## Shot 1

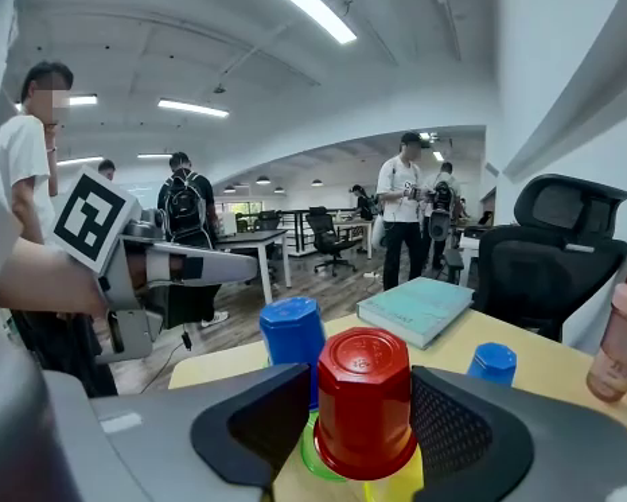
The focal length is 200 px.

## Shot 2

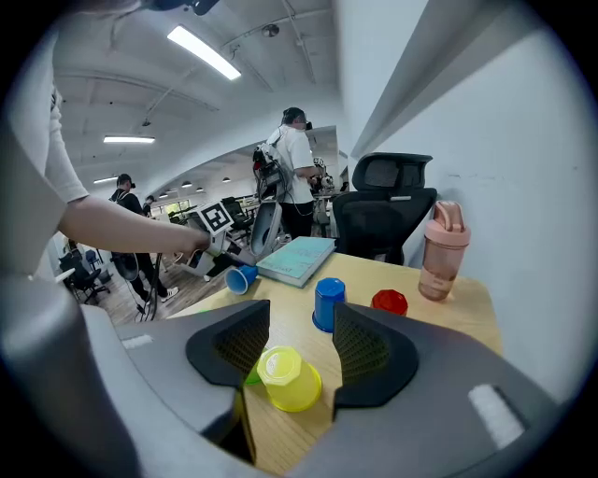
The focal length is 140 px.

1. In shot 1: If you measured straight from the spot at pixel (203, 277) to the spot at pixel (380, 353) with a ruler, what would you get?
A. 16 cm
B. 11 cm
A.
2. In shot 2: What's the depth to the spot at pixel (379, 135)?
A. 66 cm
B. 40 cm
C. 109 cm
C.
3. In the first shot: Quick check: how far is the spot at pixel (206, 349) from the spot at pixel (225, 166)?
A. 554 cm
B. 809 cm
A.
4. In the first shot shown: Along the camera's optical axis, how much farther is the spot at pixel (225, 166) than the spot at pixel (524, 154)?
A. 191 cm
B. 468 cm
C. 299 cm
B.
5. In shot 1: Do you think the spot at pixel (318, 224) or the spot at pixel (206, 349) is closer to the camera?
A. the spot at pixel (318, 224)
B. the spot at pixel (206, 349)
B.
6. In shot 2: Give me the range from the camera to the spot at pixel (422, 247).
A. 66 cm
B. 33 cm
A.
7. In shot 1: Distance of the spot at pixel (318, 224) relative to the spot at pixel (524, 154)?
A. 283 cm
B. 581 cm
A.
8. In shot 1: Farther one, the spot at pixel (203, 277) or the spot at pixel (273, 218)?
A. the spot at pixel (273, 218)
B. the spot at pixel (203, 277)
A.
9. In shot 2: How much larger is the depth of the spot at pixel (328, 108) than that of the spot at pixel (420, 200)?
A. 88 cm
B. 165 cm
B.
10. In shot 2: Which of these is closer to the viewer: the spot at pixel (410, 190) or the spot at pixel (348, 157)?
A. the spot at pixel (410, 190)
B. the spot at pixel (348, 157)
A.
